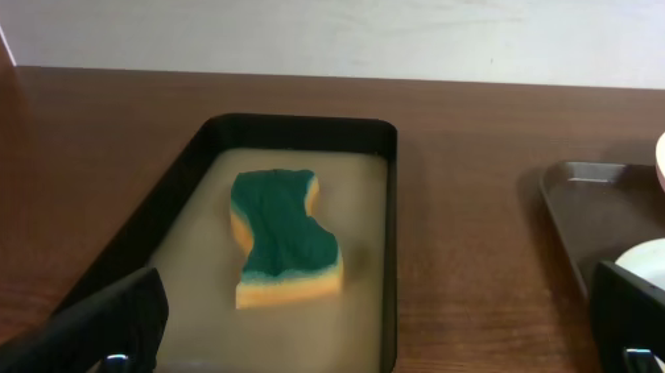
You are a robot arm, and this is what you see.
The along-axis distance from the fingertips to the small black tray at (611, 208) works out to 10 inches.
Along the gripper's pointing direction, the sponge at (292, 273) lies ahead of the fingertips by 5 inches.
Taken left-right from the claw, the small black tray at (611, 208) is located 8 inches to the right.
Relative to the end effector, the sponge falls on the left.
